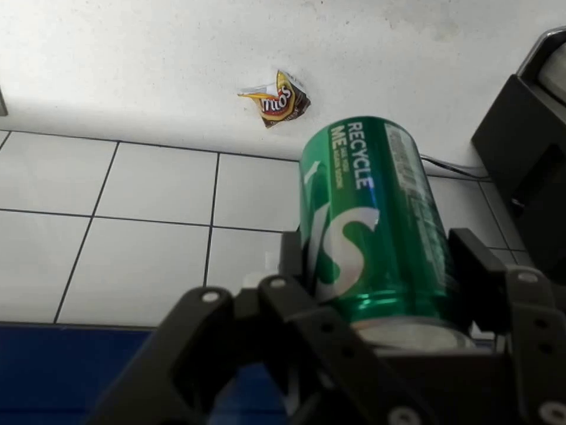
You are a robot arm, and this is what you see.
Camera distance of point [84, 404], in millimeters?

Around 253 mm

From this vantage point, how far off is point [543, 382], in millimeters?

Around 76 mm

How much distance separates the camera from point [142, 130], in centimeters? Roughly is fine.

Around 87 cm

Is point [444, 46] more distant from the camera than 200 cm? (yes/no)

No

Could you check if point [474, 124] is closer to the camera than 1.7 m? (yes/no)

Yes

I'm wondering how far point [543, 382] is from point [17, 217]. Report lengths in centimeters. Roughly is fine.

Around 82 cm

